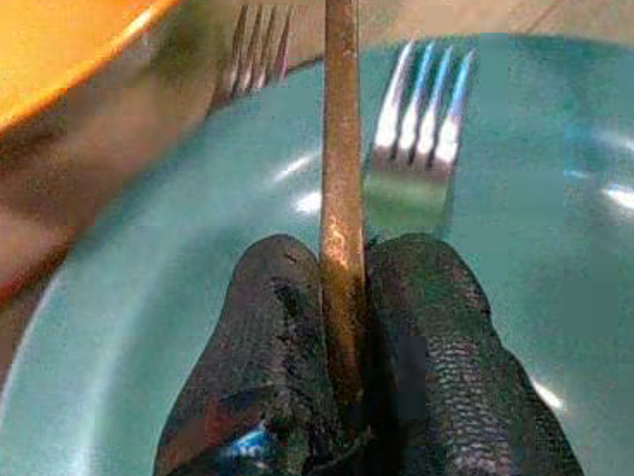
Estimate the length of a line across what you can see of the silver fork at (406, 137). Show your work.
Real span ≈ 2.1 cm
Endpoints: (376, 132), (459, 148)
Span in pixels = √((459 − 376)² + (148 − 132)²) = 85 px
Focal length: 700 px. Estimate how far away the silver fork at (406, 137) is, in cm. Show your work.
Distance = focal length × real span / span in pixels = 700 × 2.1 / 85 = 17.3 cm
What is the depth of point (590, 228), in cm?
17.1
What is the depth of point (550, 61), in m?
0.177
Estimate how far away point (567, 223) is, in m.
0.173
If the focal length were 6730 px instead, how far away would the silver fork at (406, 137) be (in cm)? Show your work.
Distance = focal length × real span / span in pixels = 6730 × 2.1 / 85 = 166.3 cm
